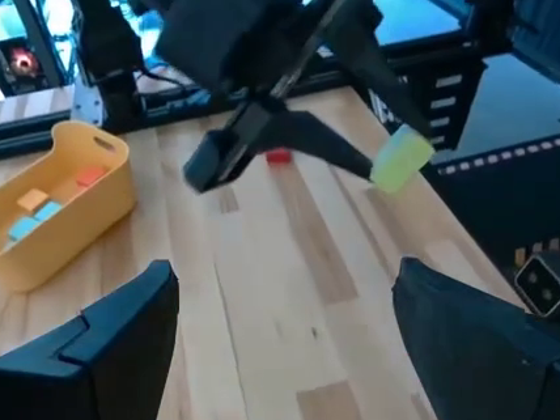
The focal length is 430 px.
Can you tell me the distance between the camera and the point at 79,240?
45.2 cm

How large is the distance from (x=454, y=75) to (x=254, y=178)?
0.410m

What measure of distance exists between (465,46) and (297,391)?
0.618 metres

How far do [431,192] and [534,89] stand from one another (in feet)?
6.635

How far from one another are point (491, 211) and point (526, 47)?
122.8 cm

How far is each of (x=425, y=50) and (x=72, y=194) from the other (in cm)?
59.7

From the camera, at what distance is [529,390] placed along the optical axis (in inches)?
2.55

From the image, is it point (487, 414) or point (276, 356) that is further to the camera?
point (276, 356)

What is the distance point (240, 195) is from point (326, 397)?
26.0 centimetres

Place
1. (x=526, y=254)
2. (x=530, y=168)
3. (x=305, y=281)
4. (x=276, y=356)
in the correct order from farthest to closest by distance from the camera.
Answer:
(x=530, y=168), (x=526, y=254), (x=305, y=281), (x=276, y=356)

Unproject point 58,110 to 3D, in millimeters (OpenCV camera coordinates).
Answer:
(-374, -168, 683)

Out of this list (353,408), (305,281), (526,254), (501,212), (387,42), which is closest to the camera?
(353,408)

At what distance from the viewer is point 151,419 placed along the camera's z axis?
84 mm

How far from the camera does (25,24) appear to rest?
163.1 cm

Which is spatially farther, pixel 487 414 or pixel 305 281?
pixel 305 281

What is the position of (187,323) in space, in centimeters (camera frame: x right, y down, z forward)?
(-9.1, 11.1, 40.9)

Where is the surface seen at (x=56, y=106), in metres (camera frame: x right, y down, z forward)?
(-0.383, -0.177, 0.694)

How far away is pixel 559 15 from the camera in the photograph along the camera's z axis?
2079 mm

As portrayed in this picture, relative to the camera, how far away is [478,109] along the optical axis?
6.760ft

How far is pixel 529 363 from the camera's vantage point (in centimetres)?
6.4

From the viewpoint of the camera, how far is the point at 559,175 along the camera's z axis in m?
1.719

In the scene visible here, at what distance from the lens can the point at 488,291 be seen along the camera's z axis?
424 millimetres

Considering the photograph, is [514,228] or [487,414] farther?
[514,228]
